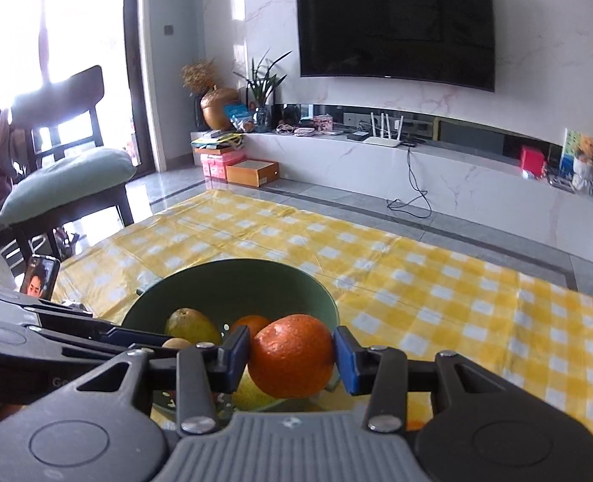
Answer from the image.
**Question:** Please determine whether the spot at pixel (324, 126) is closer to the camera than the spot at pixel (244, 262).
1: No 2: Yes
**Answer:** 1

**Question:** Out of the spot at pixel (172, 155) and the spot at pixel (224, 312), which one is the farther away?
1: the spot at pixel (172, 155) 2: the spot at pixel (224, 312)
**Answer:** 1

**Question:** What is the depth value of the spot at pixel (28, 284)?
1: 0.42 meters 2: 0.30 meters 3: 0.21 meters
**Answer:** 2

**Question:** Which of the spot at pixel (208, 170) and the spot at pixel (99, 236) is the camera farther from?
1: the spot at pixel (208, 170) 2: the spot at pixel (99, 236)
**Answer:** 1

**Question:** What's the length of the vector from the spot at pixel (324, 126) to the spot at pixel (99, 236)?
1: 1.57 meters 2: 2.94 meters
**Answer:** 1

